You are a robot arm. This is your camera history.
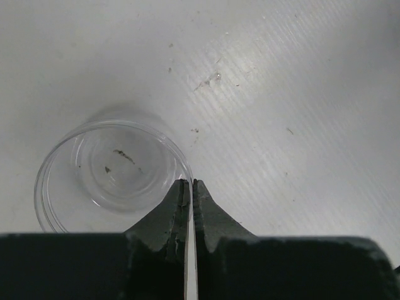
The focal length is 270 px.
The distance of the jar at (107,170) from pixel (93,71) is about 7.0 centimeters.
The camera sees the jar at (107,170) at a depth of 20.3 centimeters.
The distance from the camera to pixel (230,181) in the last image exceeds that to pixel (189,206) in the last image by 11.1 centimeters.
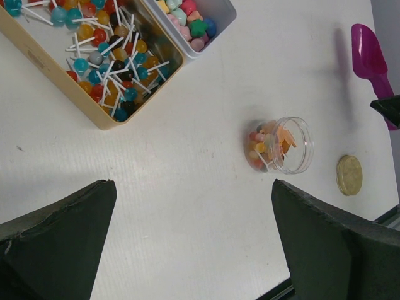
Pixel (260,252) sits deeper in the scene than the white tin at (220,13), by 7.0 centimeters.
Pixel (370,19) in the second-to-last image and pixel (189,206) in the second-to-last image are 19.9 centimeters apart.
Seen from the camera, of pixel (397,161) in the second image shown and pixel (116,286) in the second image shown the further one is pixel (397,161) in the second image shown.
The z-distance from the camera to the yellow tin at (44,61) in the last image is 24.4 centimeters.
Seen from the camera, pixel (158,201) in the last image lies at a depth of 32.7 centimeters.
